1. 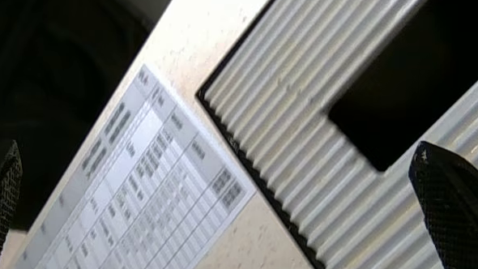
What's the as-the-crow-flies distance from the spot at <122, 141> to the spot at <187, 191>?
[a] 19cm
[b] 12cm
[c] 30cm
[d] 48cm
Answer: [b] 12cm
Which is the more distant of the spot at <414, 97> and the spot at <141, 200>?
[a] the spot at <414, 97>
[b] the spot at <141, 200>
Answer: [b] the spot at <141, 200>
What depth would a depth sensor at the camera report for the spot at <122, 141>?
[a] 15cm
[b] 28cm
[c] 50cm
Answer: [c] 50cm
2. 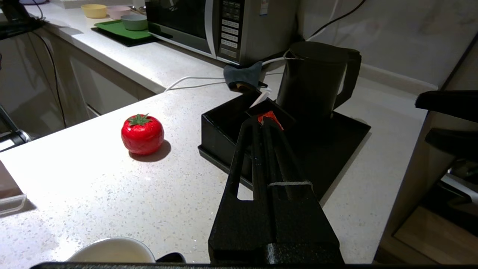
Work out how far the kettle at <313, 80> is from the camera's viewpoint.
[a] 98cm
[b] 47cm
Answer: [b] 47cm
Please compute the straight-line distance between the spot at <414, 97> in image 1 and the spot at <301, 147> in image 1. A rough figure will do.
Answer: 4cm.
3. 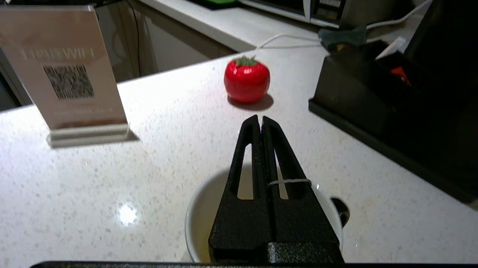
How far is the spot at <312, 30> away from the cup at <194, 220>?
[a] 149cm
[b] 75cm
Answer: [b] 75cm
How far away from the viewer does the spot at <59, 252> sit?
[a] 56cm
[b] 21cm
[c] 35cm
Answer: [b] 21cm
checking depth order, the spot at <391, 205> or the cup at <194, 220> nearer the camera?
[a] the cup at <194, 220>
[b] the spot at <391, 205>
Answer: [a] the cup at <194, 220>
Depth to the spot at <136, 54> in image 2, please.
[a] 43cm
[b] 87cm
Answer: [b] 87cm
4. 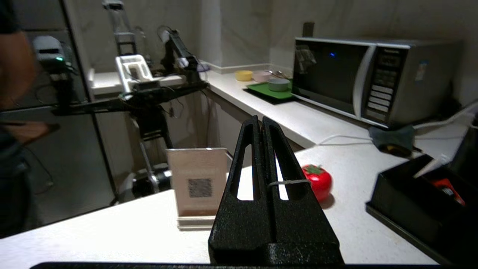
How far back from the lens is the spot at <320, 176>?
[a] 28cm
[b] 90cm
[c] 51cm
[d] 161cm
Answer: [c] 51cm
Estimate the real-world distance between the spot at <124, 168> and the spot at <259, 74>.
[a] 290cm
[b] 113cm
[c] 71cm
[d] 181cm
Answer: [b] 113cm
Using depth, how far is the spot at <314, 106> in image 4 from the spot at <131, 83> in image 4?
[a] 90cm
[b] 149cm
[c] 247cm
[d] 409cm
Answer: [a] 90cm
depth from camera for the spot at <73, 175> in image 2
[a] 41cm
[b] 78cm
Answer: [a] 41cm
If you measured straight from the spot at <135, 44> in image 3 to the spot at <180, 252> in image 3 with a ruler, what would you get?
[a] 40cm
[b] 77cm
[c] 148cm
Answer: [c] 148cm
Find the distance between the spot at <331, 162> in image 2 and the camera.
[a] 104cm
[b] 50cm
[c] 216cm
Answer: [b] 50cm
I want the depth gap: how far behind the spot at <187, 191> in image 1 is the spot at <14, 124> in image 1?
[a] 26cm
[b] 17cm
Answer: [b] 17cm
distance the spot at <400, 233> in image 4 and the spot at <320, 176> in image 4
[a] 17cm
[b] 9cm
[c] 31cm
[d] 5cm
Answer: [a] 17cm
